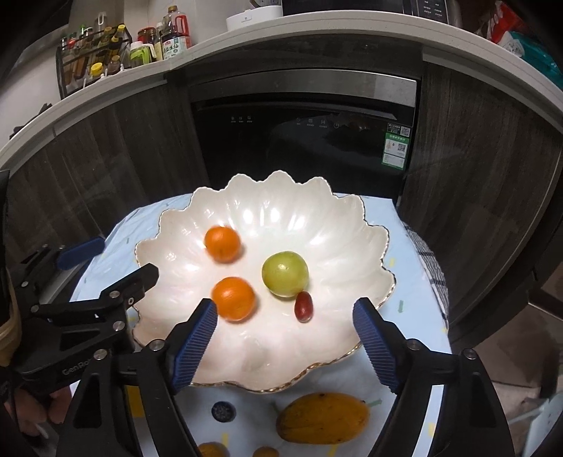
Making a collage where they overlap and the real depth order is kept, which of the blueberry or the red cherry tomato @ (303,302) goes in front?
the blueberry
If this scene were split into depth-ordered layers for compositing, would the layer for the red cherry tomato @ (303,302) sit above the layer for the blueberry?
no
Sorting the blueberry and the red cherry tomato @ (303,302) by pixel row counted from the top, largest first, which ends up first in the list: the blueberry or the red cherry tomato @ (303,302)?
the blueberry
